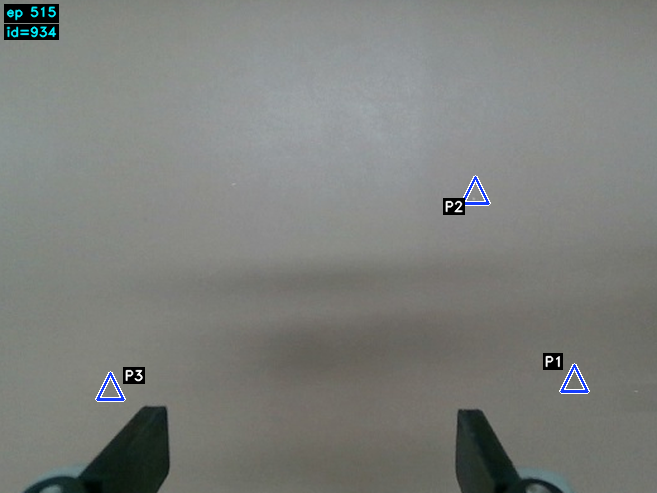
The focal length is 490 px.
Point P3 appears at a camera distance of 23.6 in.
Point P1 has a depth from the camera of 22.8 in.
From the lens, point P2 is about 21.9 in away.
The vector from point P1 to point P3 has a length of 22.0 in.
